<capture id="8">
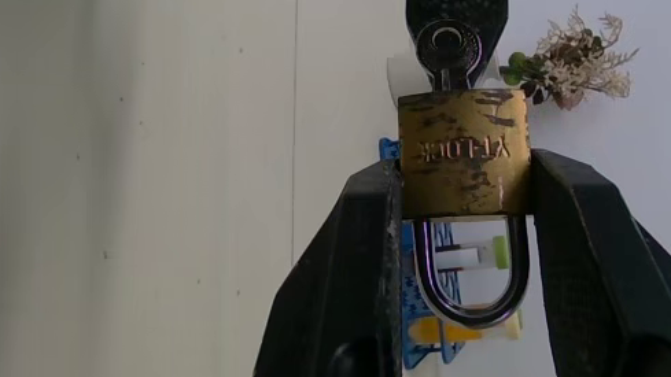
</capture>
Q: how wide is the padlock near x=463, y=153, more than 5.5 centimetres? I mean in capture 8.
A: nope
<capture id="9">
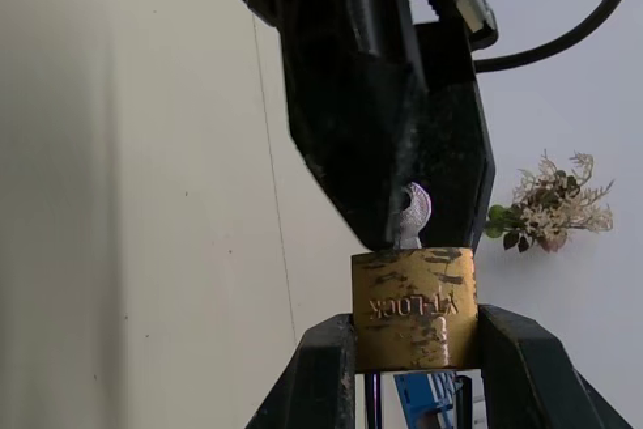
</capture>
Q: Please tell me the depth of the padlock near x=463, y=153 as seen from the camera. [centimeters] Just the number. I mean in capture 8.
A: 9.9
